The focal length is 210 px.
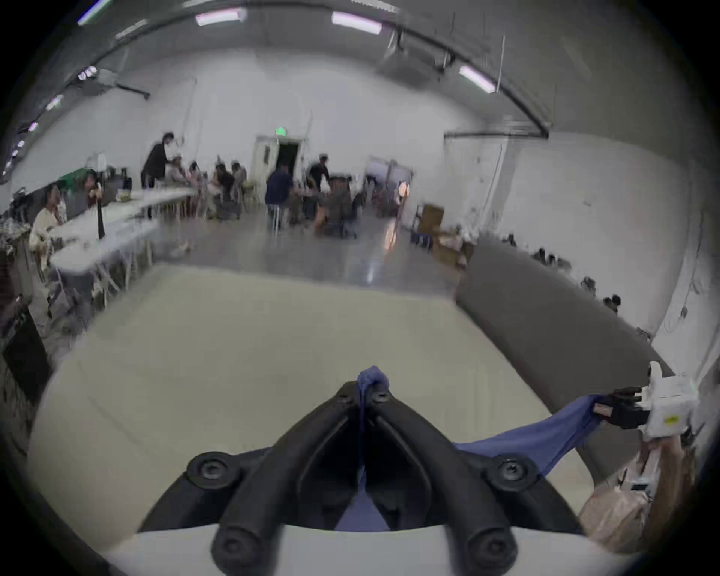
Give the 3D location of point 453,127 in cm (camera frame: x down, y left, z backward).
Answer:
(-573.4, -332.7, -571.5)

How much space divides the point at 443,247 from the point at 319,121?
5121 mm

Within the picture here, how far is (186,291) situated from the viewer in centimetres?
82.4

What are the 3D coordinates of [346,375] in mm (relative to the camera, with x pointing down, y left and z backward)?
(299, 47, -695)

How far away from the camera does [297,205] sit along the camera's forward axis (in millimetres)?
3694

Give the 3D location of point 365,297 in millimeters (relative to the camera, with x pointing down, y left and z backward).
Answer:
(55, -30, -1256)

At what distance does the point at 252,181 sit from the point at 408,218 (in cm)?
531.5

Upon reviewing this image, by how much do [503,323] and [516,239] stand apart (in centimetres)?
676.6

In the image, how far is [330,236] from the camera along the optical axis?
4.409 m

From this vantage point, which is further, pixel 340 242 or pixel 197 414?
pixel 340 242

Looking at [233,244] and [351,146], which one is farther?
[351,146]

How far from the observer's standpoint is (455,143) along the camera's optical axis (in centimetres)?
605.9

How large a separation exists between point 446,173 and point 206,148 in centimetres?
805.3

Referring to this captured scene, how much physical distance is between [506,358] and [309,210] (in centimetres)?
390.6

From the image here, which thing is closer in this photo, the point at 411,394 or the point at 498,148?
the point at 411,394

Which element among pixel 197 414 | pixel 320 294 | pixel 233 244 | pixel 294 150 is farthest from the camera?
pixel 294 150

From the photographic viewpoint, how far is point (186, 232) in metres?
2.817

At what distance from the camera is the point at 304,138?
5.174 metres

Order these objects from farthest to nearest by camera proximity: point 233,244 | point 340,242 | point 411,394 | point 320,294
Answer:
point 340,242 > point 233,244 > point 320,294 > point 411,394

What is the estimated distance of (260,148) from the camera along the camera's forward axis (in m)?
4.985

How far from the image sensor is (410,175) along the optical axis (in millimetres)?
6432

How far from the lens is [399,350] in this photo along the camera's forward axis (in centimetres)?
88.6

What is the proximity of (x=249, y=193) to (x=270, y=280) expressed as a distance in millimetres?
4911
